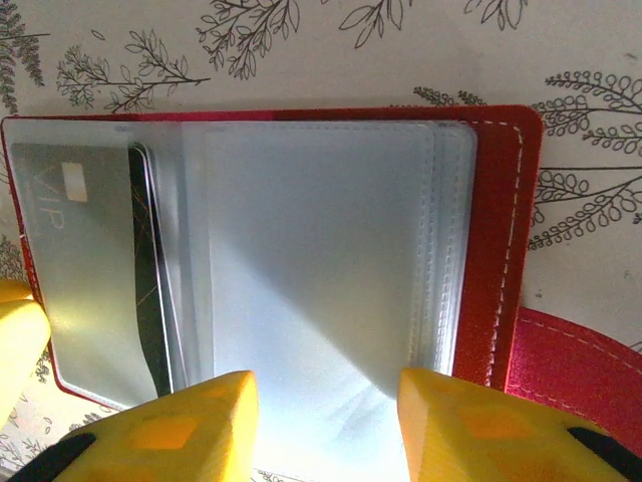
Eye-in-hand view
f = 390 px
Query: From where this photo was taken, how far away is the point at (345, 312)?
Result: 9.3cm
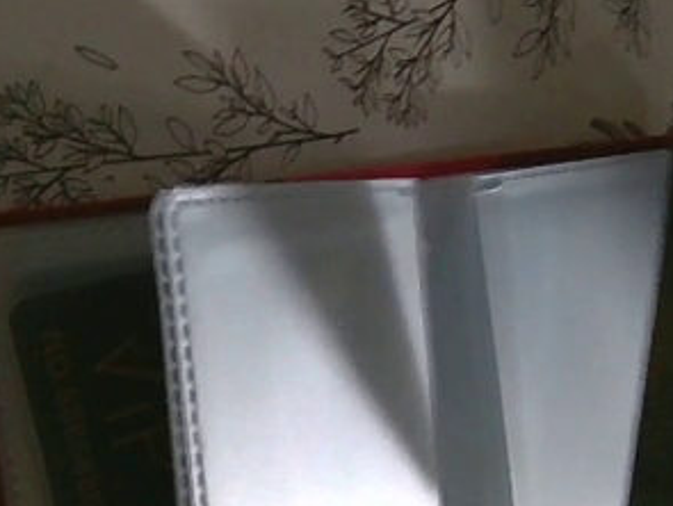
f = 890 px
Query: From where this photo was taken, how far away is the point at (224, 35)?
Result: 13.3cm
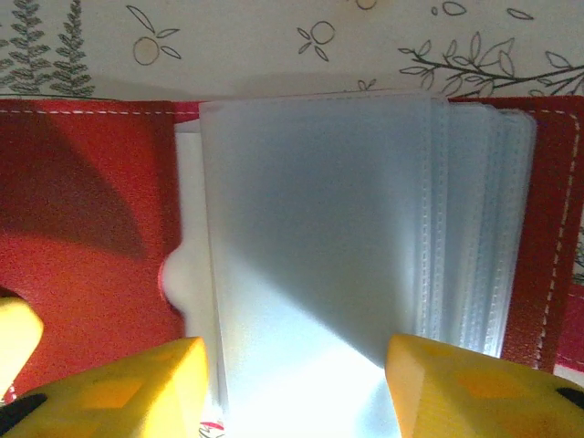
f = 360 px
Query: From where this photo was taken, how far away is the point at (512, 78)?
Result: 8.1cm
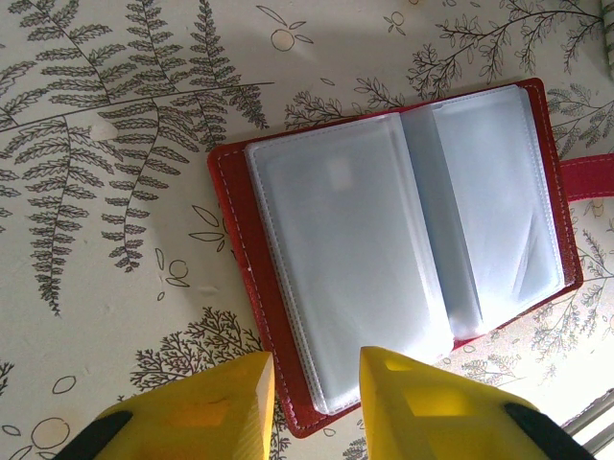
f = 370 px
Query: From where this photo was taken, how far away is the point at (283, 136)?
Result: 12.6cm
